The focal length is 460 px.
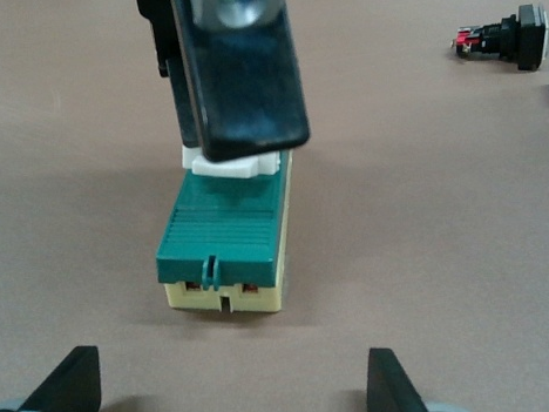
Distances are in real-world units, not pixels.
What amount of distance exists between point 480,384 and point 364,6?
1.404 feet

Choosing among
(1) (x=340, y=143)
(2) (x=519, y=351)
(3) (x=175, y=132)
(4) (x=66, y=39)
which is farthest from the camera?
(4) (x=66, y=39)

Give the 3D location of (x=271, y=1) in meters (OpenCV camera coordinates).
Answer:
(-0.001, -0.050, 0.110)

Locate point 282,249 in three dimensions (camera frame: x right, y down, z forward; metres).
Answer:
(0.003, 0.017, 0.183)

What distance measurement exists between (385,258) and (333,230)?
2.8cm

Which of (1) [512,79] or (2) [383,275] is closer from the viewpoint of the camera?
(2) [383,275]

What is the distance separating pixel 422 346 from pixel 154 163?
0.176 metres

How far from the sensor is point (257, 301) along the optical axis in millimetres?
173

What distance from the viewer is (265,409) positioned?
5.79 inches

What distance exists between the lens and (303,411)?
146 millimetres

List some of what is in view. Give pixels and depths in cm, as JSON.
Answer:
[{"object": "load switch", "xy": [226, 238], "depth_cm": 16.9}]

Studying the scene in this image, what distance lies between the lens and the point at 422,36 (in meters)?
0.402

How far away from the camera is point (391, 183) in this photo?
239 millimetres

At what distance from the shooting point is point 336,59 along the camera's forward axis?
374 millimetres

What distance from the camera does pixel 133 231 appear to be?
21.9 cm

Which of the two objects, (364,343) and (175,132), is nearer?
(364,343)

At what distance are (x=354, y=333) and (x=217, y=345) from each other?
5.1 cm

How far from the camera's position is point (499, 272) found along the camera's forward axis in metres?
0.188
